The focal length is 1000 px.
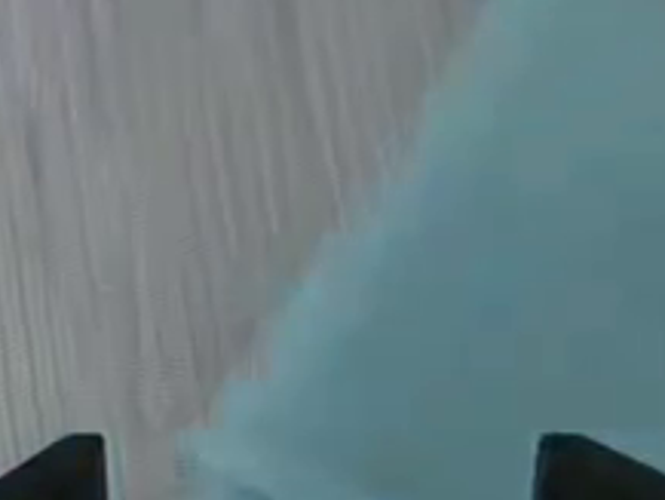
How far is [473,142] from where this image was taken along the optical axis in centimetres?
18.4

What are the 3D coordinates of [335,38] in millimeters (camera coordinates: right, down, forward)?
(0, -38, 182)

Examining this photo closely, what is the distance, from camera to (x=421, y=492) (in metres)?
0.172

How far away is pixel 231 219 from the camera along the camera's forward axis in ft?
0.568

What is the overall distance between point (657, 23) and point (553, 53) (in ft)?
0.072

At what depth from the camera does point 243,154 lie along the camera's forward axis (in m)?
0.175

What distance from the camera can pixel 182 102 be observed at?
17.4 centimetres

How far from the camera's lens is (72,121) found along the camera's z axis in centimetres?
17.0

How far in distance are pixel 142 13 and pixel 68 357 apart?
62 mm

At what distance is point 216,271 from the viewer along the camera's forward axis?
17.1cm

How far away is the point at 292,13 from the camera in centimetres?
18.1

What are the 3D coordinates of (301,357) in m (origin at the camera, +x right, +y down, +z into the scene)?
(-0.006, 0.019, 0.172)

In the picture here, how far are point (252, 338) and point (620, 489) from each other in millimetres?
89

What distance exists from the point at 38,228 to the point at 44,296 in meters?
0.012

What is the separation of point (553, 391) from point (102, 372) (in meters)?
0.079

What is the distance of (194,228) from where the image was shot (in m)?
0.172

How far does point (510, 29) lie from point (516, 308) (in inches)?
2.02

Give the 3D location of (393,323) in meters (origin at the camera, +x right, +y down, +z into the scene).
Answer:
(0.010, 0.013, 0.176)
